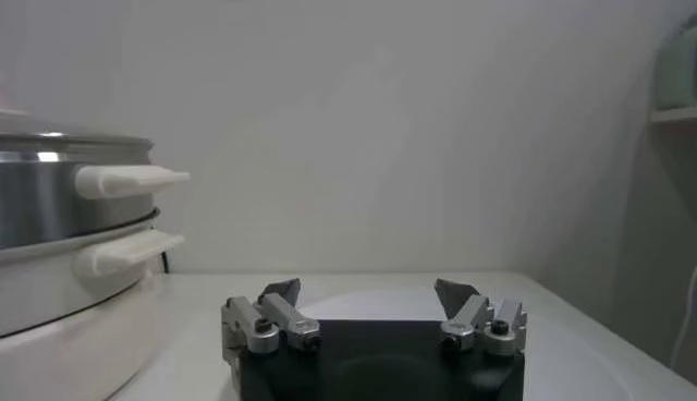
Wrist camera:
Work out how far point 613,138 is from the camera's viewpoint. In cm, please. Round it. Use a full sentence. The distance between the lens and point 613,138 is 64 centimetres.
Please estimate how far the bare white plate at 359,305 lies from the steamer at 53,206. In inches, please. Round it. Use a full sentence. The real-world distance between the bare white plate at 359,305 and the steamer at 53,206 is approximately 13 inches.
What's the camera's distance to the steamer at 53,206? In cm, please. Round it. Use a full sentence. The distance between the lens and the steamer at 53,206 is 25 centimetres.
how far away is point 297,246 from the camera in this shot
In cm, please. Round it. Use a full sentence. The distance between the lens and point 297,246 is 64 centimetres.
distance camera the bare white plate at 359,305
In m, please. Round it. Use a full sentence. In this image, the depth of the bare white plate at 359,305 is roughly 0.45 metres.
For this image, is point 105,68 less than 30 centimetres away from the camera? No
